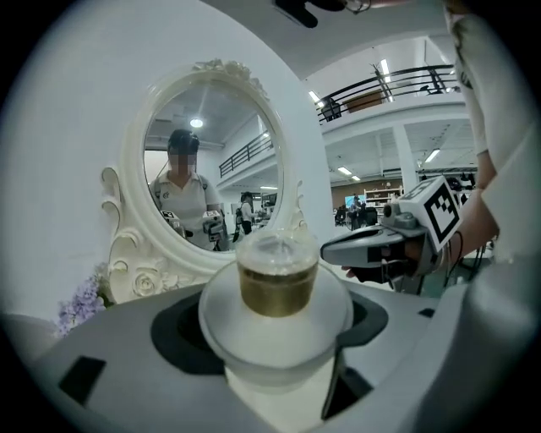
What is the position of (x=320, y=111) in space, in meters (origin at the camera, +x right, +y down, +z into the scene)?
(1.218, -2.571, 2.435)

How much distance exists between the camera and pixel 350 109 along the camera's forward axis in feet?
6.561

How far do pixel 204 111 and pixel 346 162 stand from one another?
448.0 cm

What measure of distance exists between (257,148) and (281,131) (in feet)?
0.438

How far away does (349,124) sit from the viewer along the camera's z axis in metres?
1.887

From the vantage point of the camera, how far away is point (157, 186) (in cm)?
22.0

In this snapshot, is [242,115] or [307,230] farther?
[307,230]

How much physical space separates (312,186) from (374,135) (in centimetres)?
257.1

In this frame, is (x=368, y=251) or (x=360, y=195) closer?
(x=368, y=251)

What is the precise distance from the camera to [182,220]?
260 millimetres

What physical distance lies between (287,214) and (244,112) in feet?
1.344

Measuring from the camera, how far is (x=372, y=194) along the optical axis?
13.806ft

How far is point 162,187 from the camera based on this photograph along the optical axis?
0.751ft

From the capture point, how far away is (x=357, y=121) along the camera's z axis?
175.4cm

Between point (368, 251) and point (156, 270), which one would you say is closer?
point (368, 251)

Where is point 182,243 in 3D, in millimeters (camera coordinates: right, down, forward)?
(-180, 54, 228)

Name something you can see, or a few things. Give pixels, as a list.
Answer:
- container (277, 284)

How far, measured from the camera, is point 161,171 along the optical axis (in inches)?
8.83
